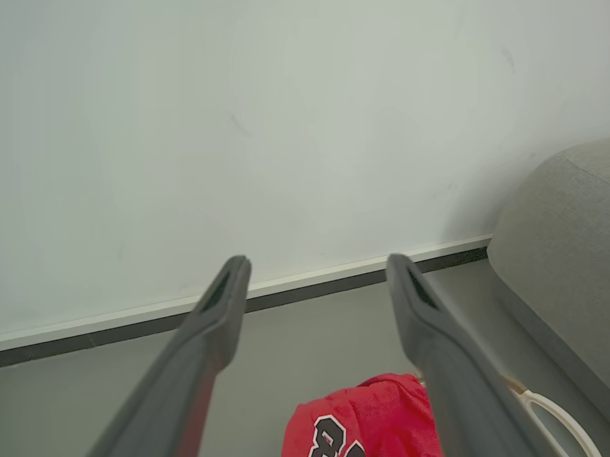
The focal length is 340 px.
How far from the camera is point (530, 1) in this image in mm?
485

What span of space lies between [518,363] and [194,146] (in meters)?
0.65

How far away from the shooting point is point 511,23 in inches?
19.54

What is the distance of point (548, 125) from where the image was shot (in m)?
0.63

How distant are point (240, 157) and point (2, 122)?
0.29 metres

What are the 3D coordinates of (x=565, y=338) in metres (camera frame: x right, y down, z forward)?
(0.390, 0.164, 0.481)

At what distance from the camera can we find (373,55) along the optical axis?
1.549 ft

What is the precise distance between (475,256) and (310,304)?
407 mm

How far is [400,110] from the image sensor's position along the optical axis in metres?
0.53

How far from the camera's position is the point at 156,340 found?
626 mm

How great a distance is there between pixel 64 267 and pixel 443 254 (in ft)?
2.34

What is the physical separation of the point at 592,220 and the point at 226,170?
1.671 ft

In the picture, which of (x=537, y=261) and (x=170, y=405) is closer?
(x=170, y=405)

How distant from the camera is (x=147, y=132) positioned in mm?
449

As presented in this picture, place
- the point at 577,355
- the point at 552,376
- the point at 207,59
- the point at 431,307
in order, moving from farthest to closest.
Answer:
the point at 552,376
the point at 577,355
the point at 207,59
the point at 431,307

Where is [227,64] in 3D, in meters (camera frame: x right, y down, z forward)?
(-0.097, -0.207, 0.431)

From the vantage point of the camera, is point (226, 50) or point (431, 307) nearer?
point (431, 307)

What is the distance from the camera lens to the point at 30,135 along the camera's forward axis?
0.41m

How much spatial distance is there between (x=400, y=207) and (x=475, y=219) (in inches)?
7.90

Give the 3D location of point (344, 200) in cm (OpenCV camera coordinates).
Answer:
(7.1, -4.9, 60.0)

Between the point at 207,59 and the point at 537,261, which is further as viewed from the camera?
the point at 537,261

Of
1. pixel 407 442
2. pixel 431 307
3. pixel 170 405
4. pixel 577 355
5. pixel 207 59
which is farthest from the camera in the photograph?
pixel 577 355

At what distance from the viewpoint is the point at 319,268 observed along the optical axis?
0.68 metres
